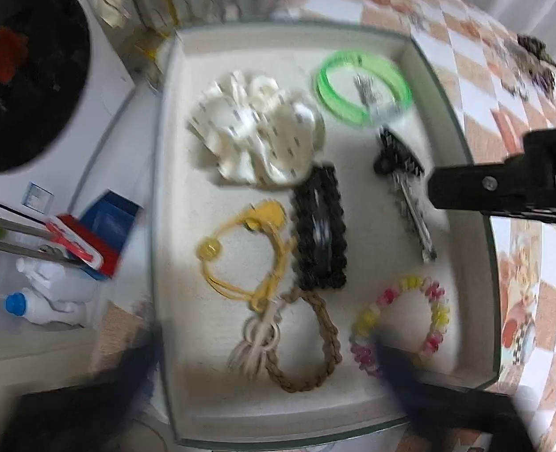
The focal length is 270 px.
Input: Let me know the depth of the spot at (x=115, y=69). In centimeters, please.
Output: around 68.8cm
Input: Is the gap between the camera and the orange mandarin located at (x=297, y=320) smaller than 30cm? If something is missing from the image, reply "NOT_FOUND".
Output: NOT_FOUND
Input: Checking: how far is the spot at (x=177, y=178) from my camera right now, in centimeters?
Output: around 17.3cm
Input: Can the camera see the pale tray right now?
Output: yep
